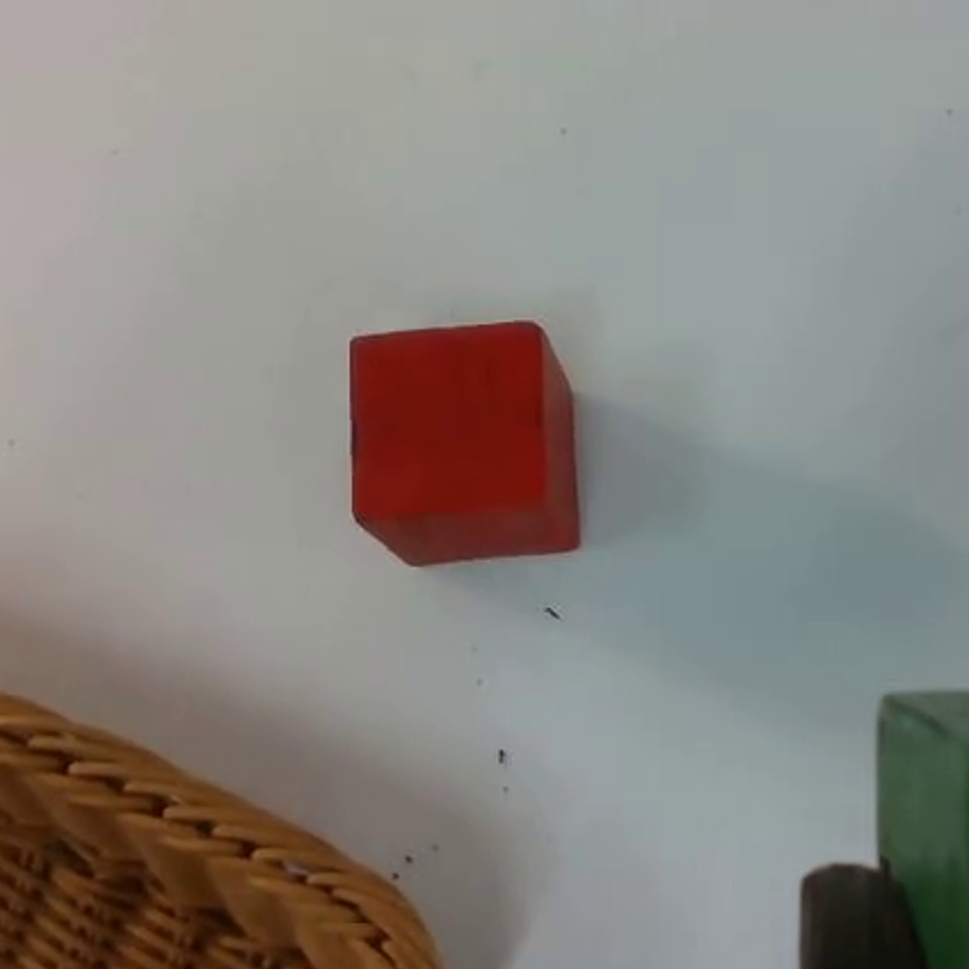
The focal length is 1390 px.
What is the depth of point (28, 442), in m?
0.408
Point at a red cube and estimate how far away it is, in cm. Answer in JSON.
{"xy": [460, 410], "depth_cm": 34.1}
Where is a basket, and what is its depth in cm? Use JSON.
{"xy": [140, 935], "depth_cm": 35.8}
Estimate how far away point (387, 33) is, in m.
0.427
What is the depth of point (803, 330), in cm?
39.0
